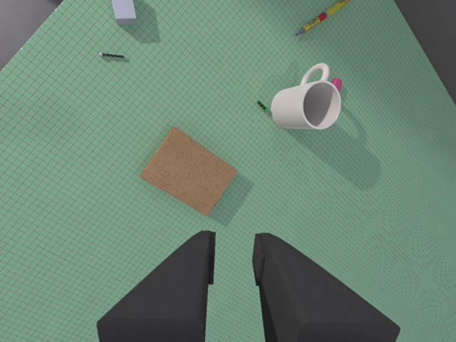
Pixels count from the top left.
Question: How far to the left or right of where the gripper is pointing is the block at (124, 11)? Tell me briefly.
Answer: Roughly 132 mm left.

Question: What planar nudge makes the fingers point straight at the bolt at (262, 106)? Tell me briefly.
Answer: Move 65 mm right and 19 mm up to align with the bolt at (262, 106).

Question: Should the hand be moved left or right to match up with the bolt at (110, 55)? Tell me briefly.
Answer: From what I can see, left.

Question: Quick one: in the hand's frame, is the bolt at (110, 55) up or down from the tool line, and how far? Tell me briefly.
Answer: The bolt at (110, 55) is 96 mm up.

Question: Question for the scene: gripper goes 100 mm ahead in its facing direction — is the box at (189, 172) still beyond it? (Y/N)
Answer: Y

